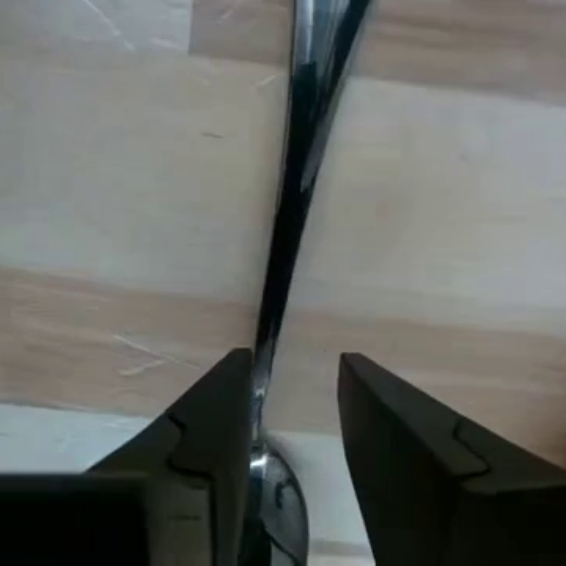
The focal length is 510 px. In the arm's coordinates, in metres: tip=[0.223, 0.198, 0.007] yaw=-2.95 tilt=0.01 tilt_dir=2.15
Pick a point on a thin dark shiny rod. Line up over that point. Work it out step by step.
Thin dark shiny rod: pixel (288, 220)
Going straight down, the gripper lands at: (292, 330)
Gap right in the picture ≈ -0.002 m
Gap up in the picture ≈ 0.028 m
Picture right, in the arm's axes = (cos(yaw), sin(yaw)) = (cos(-2.95), sin(-2.95)) = (-0.982, -0.190)
Picture up, in the arm's axes = (-sin(yaw), cos(yaw)) = (0.190, -0.982)
Move = gap right × picture right + gap up × picture up = -0.002 × (-0.982, -0.190) + 0.028 × (0.190, -0.982) = (0.007, -0.027) m
Goal = tip + move = (0.223, 0.198) + (0.007, -0.027) = (0.230, 0.171) m
Distance to move = √(0.007² + (-0.027)²) = 0.028 m
Lined up before moving (within 0.02 m)? 0.028 ≥ 0.02, so no
